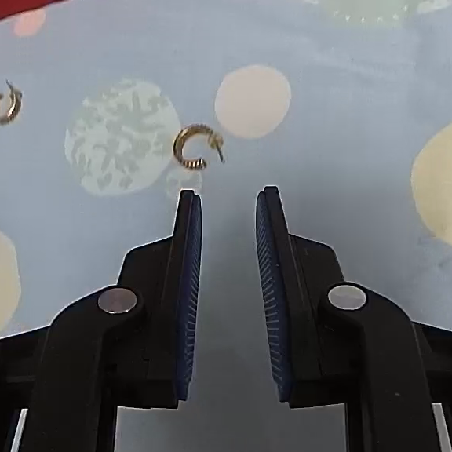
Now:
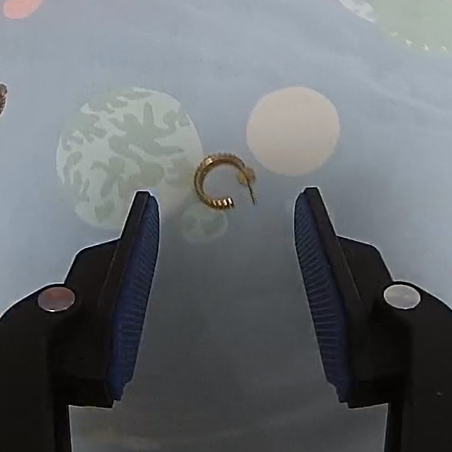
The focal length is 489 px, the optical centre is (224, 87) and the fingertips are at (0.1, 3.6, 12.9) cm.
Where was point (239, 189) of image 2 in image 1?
[210, 151]
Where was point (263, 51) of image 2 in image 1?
[226, 39]
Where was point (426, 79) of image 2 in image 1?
[365, 47]
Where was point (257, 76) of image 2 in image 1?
[222, 60]
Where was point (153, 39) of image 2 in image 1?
[137, 40]
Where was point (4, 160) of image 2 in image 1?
[22, 151]
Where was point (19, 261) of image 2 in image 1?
[40, 233]
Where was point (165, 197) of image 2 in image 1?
[153, 164]
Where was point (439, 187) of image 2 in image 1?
[380, 137]
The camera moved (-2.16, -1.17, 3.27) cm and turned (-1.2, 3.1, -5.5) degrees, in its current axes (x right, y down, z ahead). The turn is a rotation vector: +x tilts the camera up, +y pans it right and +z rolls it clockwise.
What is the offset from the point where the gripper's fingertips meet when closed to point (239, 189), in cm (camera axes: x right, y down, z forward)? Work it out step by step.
Match in image 1: (210, 151)
Lens distortion: small
With the camera's turn undone = (210, 151) rotated by (1.2, -3.1, 5.5) degrees = (178, 138)
Shift in x = 178 − 239 = -61 px
Pixels from centre = 178 − 224 = -46 px
Depth = (focal length × move right − pixels from centre × move ahead) ÷ shift = (489 × (-2.16) − (-46) × 3.27) ÷ (-61) = (-1056.24 − (-150.42)) ÷ (-61) = -905.82 ÷ (-61) = 14.8 cm
Right of the camera = (x − centre x) × depth ÷ focal length = (239 − 224) × 14.8 ÷ 489 = 0.5 cm
Down from the camera = (y − centre y) × depth ÷ focal length = (189 − 87) × 14.8 ÷ 489 = 3.1 cm
Offset = (right, down, depth) − fingertips = (0.5, 3.1, 14.8) − (0.1, 3.6, 12.9) = (0.4, -0.5, 1.9) cm
Between the fingers? no
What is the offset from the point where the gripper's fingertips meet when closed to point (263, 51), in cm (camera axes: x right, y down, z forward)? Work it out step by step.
Match in image 1: (226, 39)
Lens distortion: small
With the camera's turn undone = (226, 39) rotated by (1.2, -3.1, 5.5) degrees = (205, 28)
Shift in x = 205 − 263 = -58 px
Pixels from centre = 205 − 224 = -19 px
Depth = (focal length × move right − pixels from centre × move ahead) ÷ shift = (489 × (-2.16) − (-19) × 3.27) ÷ (-58) = (-1056.24 − (-62.13)) ÷ (-58) = -994.11 ÷ (-58) = 17.1 cm
Right of the camera = (x − centre x) × depth ÷ focal length = (263 − 224) × 17.1 ÷ 489 = 1.4 cm
Down from the camera = (y − centre y) × depth ÷ focal length = (51 − 87) × 17.1 ÷ 489 = -1.3 cm
Offset = (right, down, depth) − fingertips = (1.4, -1.3, 17.1) − (0.1, 3.6, 12.9) = (1.3, -4.9, 4.2) cm
Between the fingers? no
